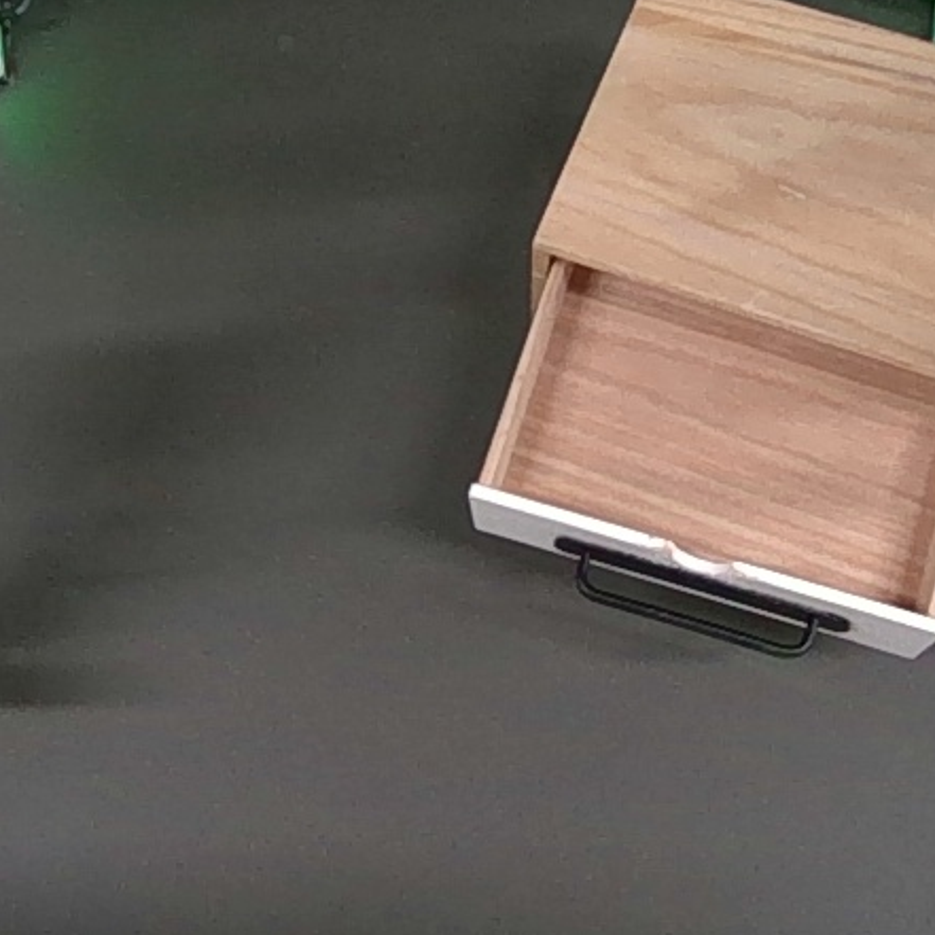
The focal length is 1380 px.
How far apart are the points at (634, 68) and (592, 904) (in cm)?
60.8
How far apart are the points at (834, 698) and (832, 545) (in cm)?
14.6
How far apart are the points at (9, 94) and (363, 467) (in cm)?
50.5
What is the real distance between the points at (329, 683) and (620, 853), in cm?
25.4
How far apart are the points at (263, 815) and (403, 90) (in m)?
0.653
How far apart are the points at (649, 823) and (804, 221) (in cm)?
44.7
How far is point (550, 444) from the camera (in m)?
1.005
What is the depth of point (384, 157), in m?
1.229
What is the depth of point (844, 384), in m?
1.000
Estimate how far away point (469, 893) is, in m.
1.014
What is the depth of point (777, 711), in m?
1.049
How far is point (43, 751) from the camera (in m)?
1.063
